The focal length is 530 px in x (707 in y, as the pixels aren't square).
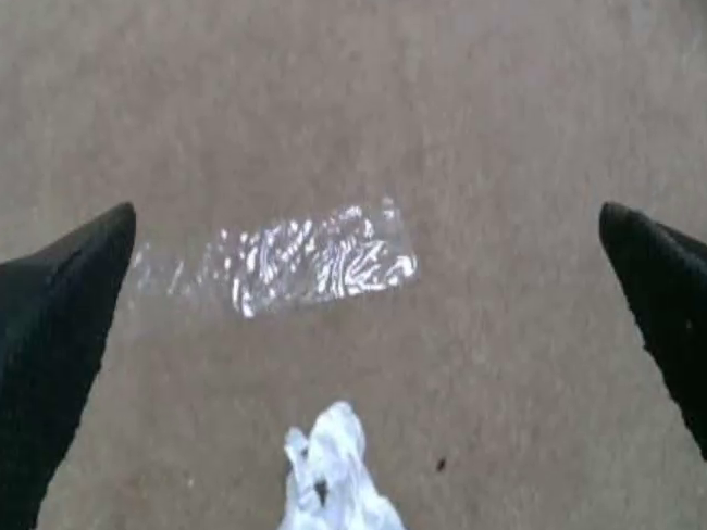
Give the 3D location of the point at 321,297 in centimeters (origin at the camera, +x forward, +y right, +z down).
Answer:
(30.9, -1.9, 1.3)

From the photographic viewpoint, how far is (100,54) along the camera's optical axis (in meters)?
0.387

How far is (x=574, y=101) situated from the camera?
14.61 inches

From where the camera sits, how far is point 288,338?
11.74 inches

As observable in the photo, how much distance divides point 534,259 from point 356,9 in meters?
0.197

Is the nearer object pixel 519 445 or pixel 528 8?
pixel 519 445

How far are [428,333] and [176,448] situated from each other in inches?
5.61

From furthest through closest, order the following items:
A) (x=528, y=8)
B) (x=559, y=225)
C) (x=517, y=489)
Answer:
(x=528, y=8) > (x=559, y=225) > (x=517, y=489)

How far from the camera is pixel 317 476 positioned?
0.246 metres

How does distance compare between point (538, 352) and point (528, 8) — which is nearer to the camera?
point (538, 352)

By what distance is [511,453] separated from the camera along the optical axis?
0.281 meters

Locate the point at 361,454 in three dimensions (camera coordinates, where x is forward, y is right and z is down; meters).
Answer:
(0.265, 0.004, 0.069)

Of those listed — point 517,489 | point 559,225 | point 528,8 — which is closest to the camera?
point 517,489

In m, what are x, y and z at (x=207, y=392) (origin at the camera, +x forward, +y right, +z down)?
(0.285, -0.079, 0.051)

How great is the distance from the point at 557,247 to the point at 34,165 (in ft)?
1.135

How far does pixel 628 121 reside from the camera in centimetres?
36.6

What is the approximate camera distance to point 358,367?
0.293 m

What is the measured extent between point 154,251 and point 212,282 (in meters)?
0.041

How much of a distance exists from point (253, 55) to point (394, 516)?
0.257 meters

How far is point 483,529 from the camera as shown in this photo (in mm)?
267

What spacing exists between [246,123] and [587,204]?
8.86 inches

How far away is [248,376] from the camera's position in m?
0.290
